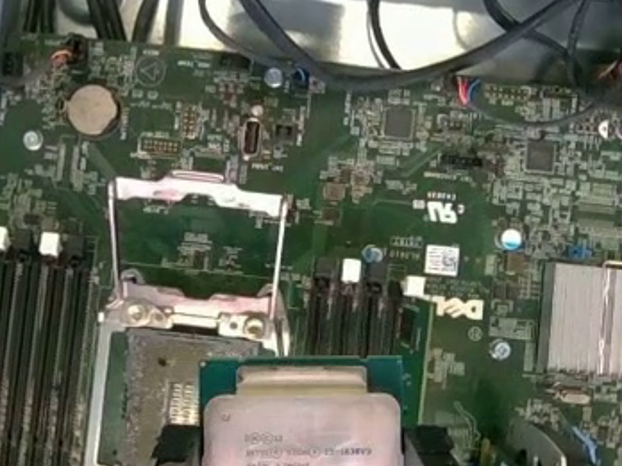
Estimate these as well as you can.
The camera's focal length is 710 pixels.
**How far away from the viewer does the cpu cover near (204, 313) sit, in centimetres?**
27.5 centimetres

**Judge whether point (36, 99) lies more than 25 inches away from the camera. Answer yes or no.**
No

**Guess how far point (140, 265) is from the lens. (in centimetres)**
28.1 centimetres

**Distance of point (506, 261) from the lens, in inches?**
11.3 inches

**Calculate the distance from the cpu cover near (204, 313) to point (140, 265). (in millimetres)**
33 millimetres

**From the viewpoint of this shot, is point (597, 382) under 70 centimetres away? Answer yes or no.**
Yes

